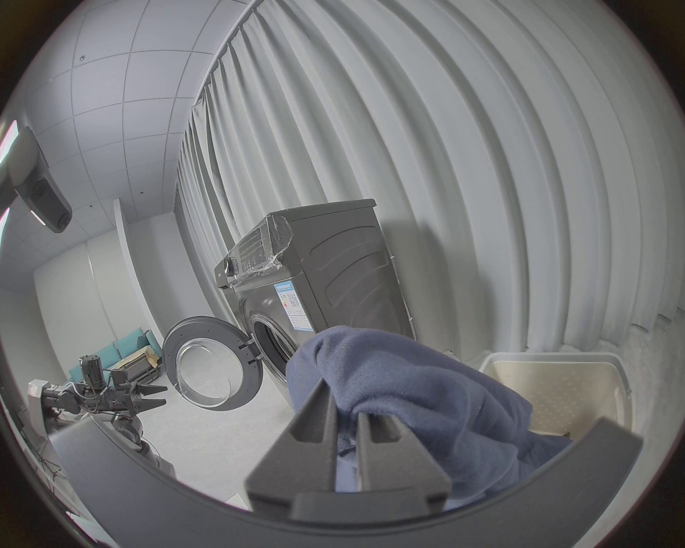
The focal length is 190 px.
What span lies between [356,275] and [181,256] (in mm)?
4902

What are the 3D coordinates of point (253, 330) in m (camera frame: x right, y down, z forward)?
(-0.335, 0.214, 0.634)

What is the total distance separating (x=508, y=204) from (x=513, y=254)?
0.560 feet

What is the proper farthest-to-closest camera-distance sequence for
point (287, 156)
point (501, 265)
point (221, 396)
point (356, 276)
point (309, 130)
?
point (287, 156), point (309, 130), point (221, 396), point (501, 265), point (356, 276)

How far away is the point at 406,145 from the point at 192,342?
44.58 inches

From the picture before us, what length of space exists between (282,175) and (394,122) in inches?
29.27

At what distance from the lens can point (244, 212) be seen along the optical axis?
1339 mm

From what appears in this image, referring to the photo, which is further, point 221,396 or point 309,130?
point 309,130

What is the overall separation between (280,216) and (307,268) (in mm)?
110

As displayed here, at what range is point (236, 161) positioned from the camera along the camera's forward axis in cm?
119.5

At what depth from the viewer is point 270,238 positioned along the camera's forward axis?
0.317m

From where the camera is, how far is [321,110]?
0.743 m

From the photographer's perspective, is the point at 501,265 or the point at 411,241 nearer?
the point at 501,265

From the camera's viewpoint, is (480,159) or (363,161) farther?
(363,161)

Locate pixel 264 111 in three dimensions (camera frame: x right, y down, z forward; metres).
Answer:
(-0.532, -1.083, 0.939)

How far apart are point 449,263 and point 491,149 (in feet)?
1.414

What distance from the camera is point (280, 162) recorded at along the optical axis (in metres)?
1.027

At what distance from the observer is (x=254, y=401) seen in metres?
0.992

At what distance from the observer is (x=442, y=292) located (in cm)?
74.9

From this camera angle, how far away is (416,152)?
1.858 ft

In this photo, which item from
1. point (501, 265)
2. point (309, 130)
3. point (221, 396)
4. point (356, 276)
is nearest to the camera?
point (356, 276)

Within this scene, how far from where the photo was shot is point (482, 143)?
1.412ft

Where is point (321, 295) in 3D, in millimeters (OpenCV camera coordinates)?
(-44, 45, 374)
